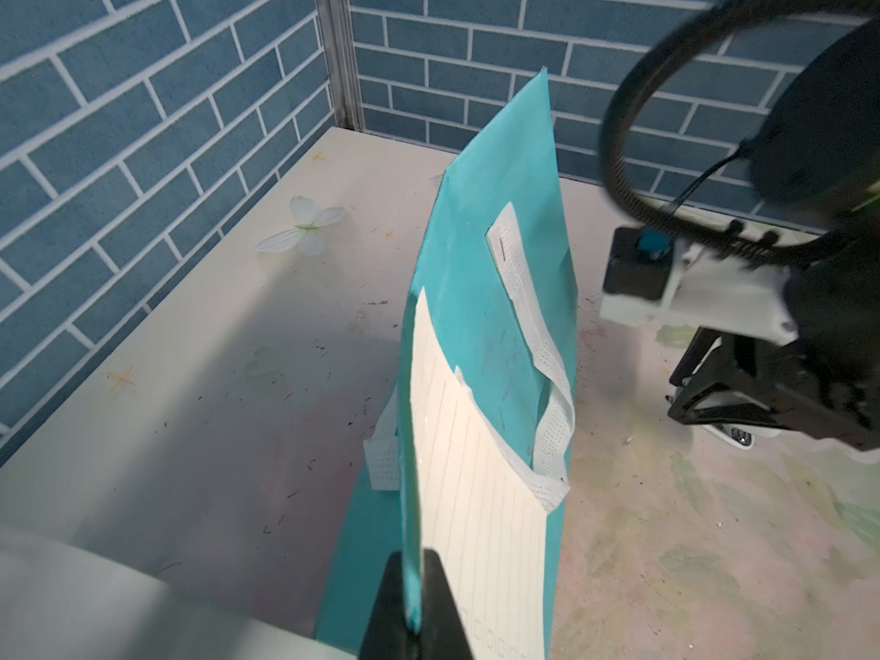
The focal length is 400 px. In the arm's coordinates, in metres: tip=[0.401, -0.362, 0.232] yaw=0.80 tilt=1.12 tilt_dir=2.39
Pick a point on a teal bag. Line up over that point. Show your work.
Teal bag: pixel (494, 362)
Spot straight below the gripper: (413, 556)
Offset right in the image ~ 0.035 m
Offset up in the image ~ 0.080 m
Image right, in the arm's axes = (cos(yaw), sin(yaw)) = (cos(0.80), sin(0.80)) = (0.697, 0.717)
Image up, in the arm's axes = (-sin(yaw), cos(yaw)) = (-0.717, 0.697)
Move = offset right * image right + offset up * image up = 0.035 * (0.697, 0.717) + 0.080 * (-0.717, 0.697) = (-0.033, 0.081) m
Goal = tip + move = (0.401, -0.362) + (-0.033, 0.081) = (0.368, -0.281) m
Distance to move = sqrt((-0.033)**2 + 0.081**2) = 0.087 m
Already lined up (within 0.02 m)? 0.087 >= 0.02, so no
